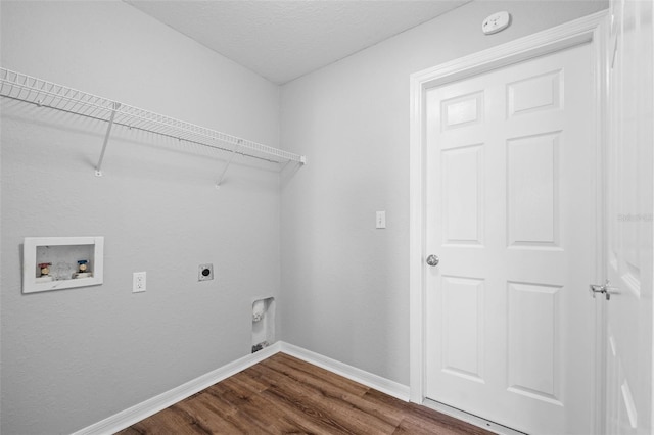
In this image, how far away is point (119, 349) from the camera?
5.26 feet

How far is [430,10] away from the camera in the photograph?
1.71m

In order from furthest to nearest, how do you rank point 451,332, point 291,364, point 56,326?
point 291,364 > point 451,332 > point 56,326

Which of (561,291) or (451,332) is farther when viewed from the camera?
(451,332)

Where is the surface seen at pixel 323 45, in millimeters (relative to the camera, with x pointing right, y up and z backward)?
(-26, 1247, -2039)

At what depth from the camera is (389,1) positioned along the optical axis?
165 cm

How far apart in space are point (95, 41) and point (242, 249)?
5.08 feet

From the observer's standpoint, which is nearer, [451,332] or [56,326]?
[56,326]

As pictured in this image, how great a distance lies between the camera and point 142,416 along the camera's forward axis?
1.67 metres

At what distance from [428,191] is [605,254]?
0.89 m

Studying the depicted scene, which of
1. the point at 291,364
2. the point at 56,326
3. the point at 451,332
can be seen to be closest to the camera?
the point at 56,326

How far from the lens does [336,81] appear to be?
223cm

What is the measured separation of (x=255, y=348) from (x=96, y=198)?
1.63 metres

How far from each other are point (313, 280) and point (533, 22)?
2.14m

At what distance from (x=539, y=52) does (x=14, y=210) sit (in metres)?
2.69

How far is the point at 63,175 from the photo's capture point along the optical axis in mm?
1434

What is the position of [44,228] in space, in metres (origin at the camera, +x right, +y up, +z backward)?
(-1.38, -0.05, -1.37)

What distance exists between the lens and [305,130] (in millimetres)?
2426

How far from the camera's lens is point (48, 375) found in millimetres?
1371

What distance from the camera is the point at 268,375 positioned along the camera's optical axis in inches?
84.0

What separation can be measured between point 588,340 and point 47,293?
264 centimetres

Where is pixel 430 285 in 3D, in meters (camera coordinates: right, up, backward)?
(0.68, -0.44, -1.84)

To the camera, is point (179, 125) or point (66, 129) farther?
point (179, 125)
